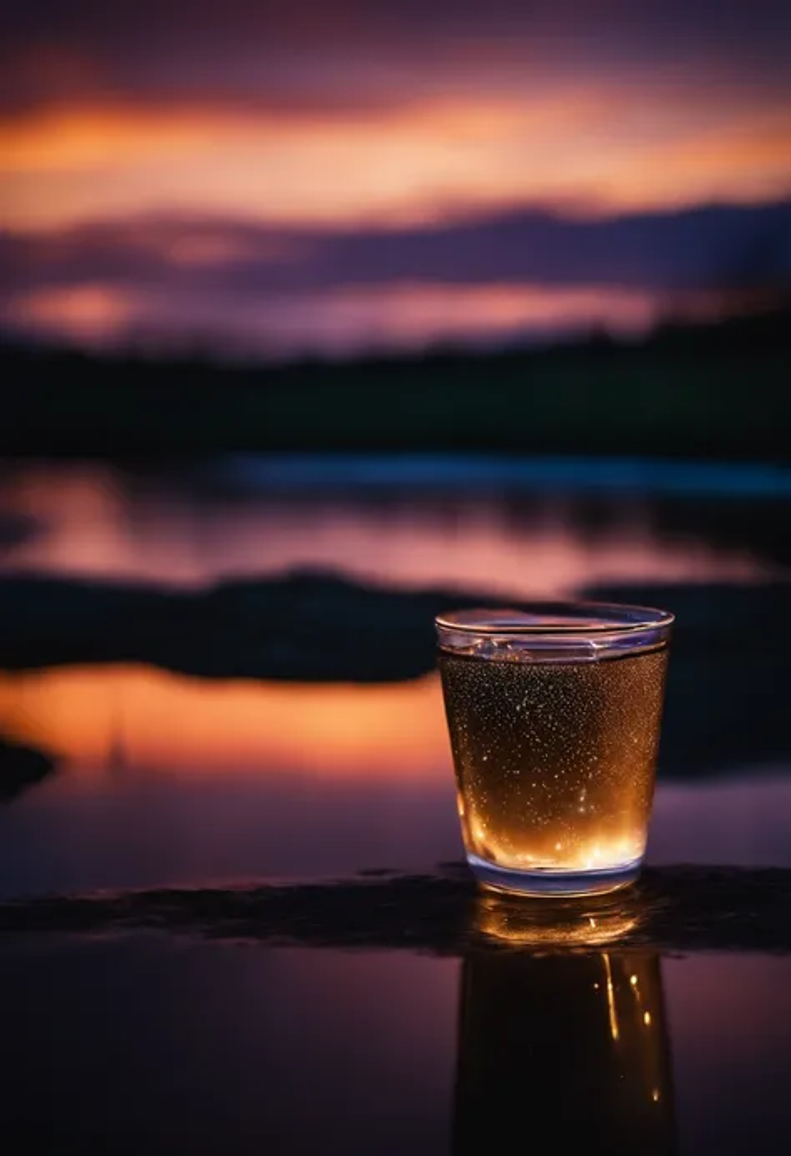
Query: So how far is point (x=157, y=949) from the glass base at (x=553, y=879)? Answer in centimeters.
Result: 14.0 cm
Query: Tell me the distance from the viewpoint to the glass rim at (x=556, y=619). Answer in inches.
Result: 41.3 in
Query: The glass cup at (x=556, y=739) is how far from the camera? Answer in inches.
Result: 38.9 in
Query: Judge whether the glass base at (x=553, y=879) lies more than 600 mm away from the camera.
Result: Yes
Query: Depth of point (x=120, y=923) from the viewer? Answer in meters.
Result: 0.937 m
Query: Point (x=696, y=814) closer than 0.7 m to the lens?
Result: No
